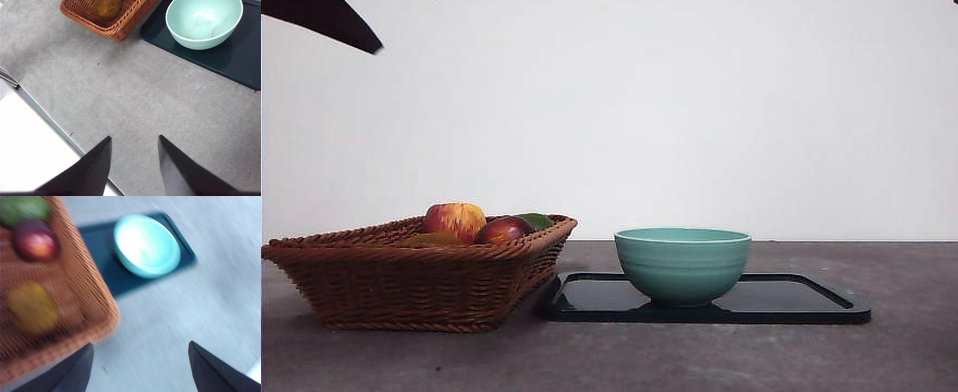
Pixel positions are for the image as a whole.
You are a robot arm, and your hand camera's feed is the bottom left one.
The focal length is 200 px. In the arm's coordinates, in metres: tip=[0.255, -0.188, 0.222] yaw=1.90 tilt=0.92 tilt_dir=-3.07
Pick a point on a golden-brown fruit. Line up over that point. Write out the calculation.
Golden-brown fruit: at (30, 308)
Going straight down, the gripper lands at: (99, 386)
Offset right in the image ≈ -0.102 m
Offset up in the image ≈ 0.078 m
Image right, in the arm's axes = (cos(yaw), sin(yaw)) = (cos(1.90), sin(1.90)) = (-0.323, 0.946)
Image up, in the arm's axes = (-sin(yaw), cos(yaw)) = (-0.946, -0.323)
Move = offset right × image right + offset up × image up = -0.102 × (-0.323, 0.946) + 0.078 × (-0.946, -0.323) = (-0.041, -0.122) m
Target = tip + move = (0.255, -0.188) + (-0.041, -0.122) = (0.214, -0.310) m
Distance to move = √((-0.041)² + (-0.122)²) = 0.129 m
Lined up already (within 0.02 m)? 0.129 ≥ 0.02, so no
